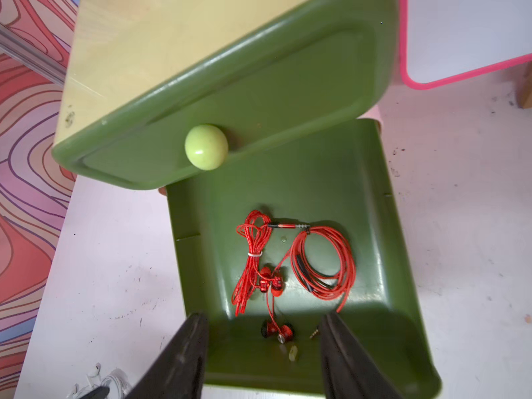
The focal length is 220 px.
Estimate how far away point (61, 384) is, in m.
0.409
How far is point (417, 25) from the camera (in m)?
0.191
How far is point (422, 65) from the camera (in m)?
0.210
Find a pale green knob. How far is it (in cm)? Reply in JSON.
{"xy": [205, 140], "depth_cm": 12.3}
